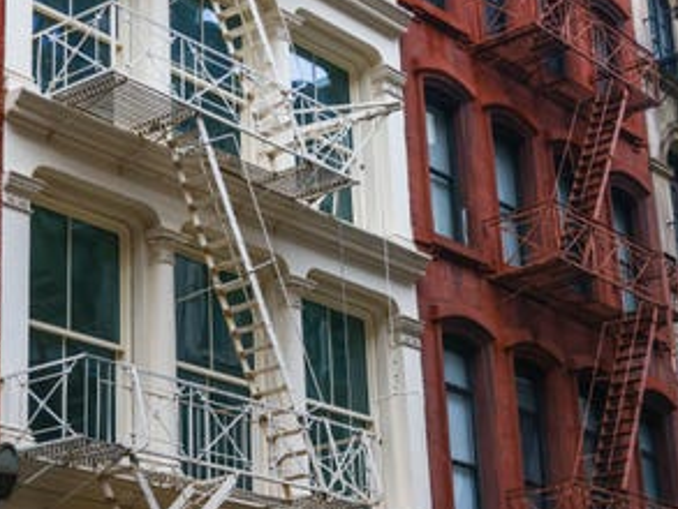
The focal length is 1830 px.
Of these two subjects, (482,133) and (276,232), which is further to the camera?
(482,133)

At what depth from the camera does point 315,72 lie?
24925mm

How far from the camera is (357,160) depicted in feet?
74.2

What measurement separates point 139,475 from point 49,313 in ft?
8.97

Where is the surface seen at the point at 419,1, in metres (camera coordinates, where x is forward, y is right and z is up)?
(26.66, 1.18, 3.69)

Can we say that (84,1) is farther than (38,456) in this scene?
Yes

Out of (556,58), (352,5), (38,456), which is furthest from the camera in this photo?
(556,58)

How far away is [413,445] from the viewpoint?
2337 cm

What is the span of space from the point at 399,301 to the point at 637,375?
513 cm

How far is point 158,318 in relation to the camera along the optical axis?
2004 cm

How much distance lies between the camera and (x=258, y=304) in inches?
772

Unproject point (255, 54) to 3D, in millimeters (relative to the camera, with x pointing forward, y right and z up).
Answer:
(22710, -1037, 2495)

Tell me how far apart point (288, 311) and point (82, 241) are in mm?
3211

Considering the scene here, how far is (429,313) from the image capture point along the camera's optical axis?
24.5 metres

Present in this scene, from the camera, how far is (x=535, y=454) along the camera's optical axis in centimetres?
2651

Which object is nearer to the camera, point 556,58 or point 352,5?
point 352,5

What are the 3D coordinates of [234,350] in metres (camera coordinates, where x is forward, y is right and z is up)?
(21.25, -1.21, -1.12)

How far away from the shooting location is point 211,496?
58.4 ft

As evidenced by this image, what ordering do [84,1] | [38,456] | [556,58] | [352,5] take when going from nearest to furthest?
[38,456]
[84,1]
[352,5]
[556,58]

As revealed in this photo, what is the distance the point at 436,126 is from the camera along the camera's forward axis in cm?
2690

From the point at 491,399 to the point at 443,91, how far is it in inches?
184

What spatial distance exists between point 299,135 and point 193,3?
281 cm

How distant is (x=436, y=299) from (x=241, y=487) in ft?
16.9
